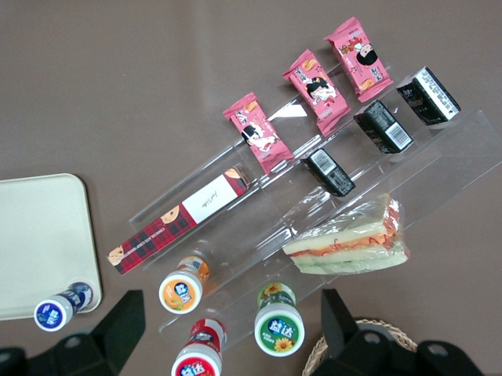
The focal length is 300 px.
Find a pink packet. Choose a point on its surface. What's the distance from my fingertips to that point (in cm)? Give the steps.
Where the fingertips would meet: at (235, 292), depth: about 15.5 cm
Pink packet: at (363, 66), depth: about 46.1 cm
Ahead = object depth - fingertip depth = 46.1 - 15.5 = 30.6 cm
Right of the fingertips: about 17.7 cm
Down from the fingertips: about -24.0 cm
Straight-line distance = sqrt(ahead^2 + right^2 + down^2) = sqrt(30.6^2 + 17.7^2 + (-24.0)^2) = 42.7 cm
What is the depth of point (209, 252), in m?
0.555
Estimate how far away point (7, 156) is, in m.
0.560
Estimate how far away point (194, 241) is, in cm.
55.4
